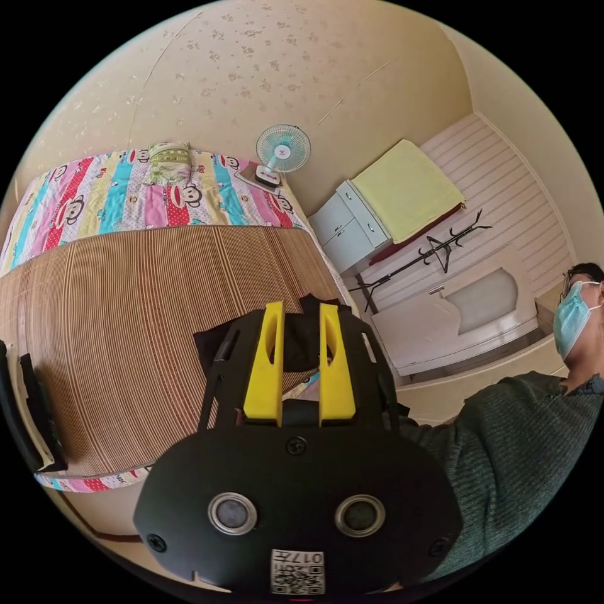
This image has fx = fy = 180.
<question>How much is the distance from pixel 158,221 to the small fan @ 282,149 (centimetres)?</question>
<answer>114.9cm</answer>
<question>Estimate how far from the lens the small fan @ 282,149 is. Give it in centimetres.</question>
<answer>113.8cm</answer>
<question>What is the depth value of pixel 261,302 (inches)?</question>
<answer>35.0in</answer>
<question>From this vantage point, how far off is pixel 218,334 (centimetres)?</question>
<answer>68.5cm</answer>
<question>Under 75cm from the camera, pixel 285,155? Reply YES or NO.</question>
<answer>NO</answer>
